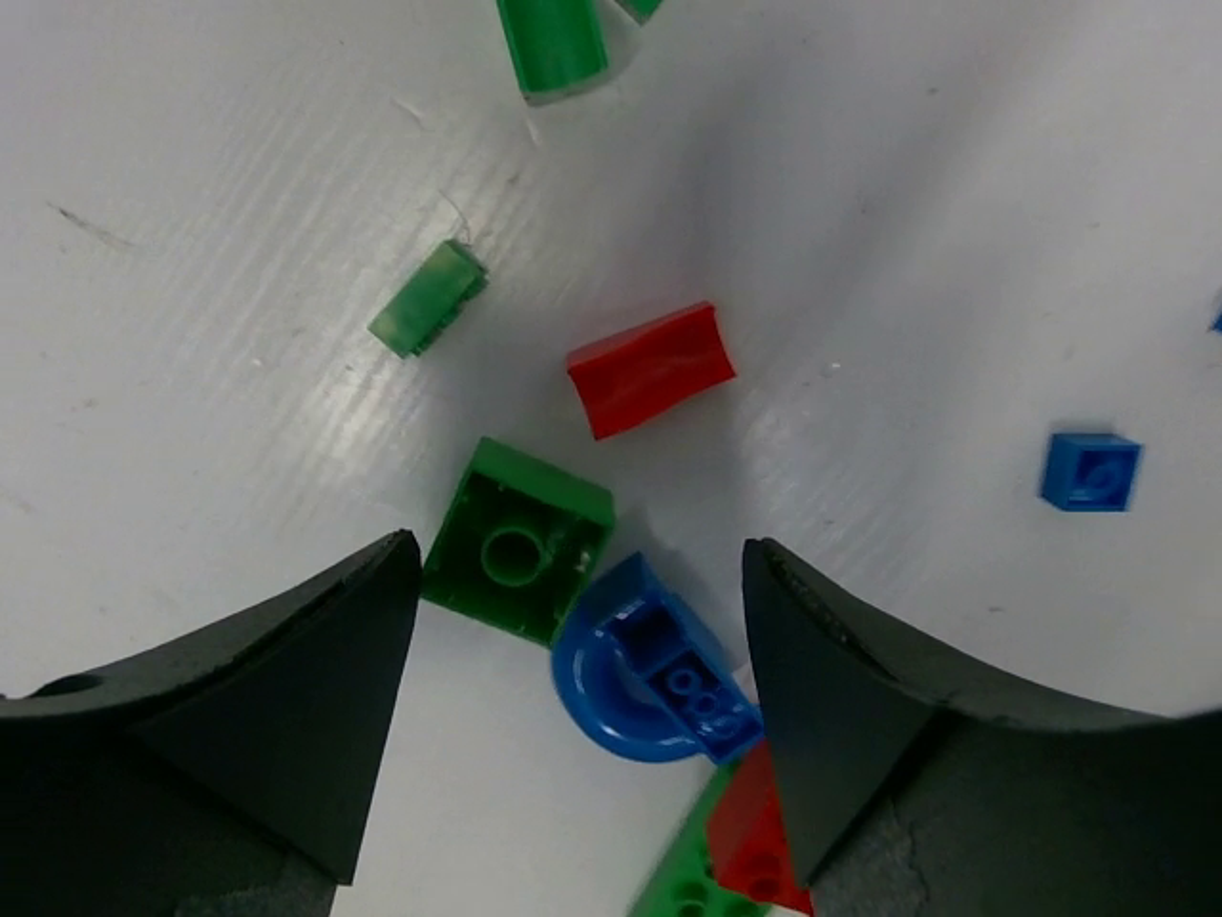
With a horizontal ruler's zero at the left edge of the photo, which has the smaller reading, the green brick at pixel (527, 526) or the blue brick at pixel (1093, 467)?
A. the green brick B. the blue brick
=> A
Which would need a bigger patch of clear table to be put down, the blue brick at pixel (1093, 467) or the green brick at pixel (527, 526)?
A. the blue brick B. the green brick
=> B
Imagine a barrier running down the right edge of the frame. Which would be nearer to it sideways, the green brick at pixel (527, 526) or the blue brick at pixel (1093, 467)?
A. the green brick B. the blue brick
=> B
